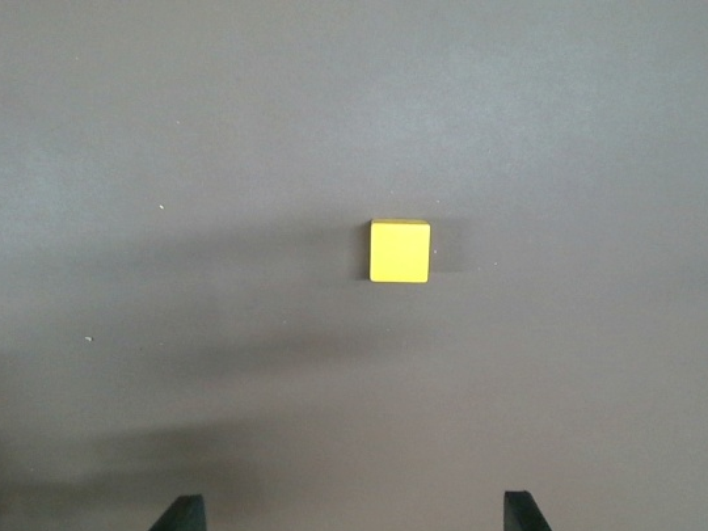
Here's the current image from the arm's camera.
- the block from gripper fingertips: 0.30 m
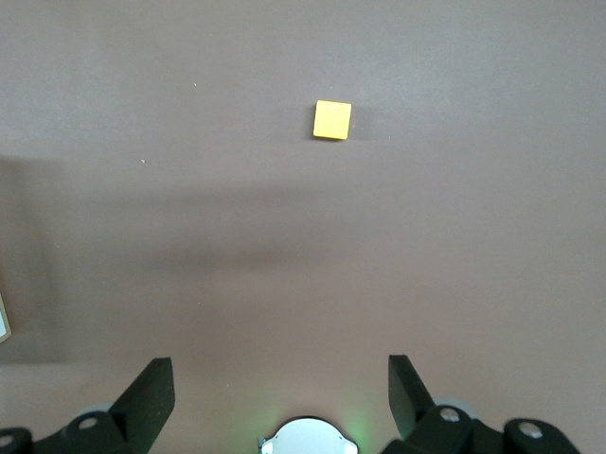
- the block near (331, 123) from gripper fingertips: 0.43 m
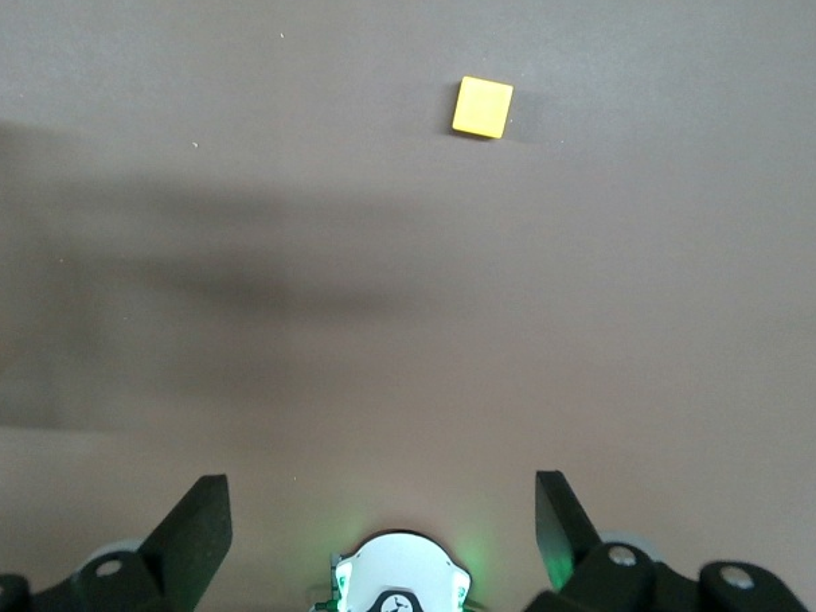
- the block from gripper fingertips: 0.43 m
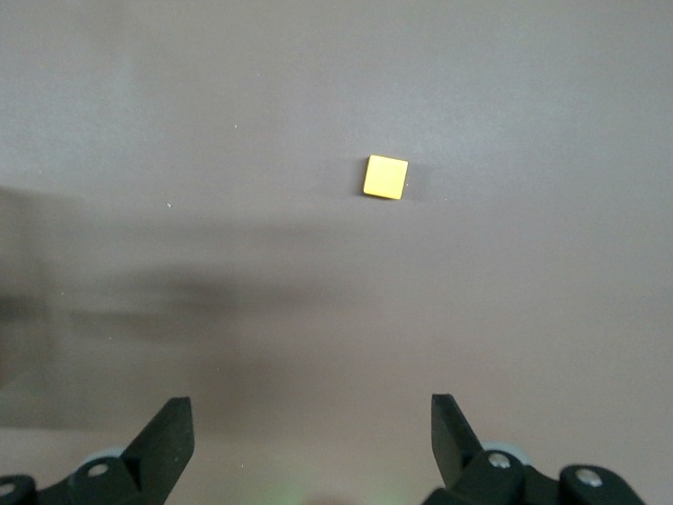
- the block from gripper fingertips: 0.41 m
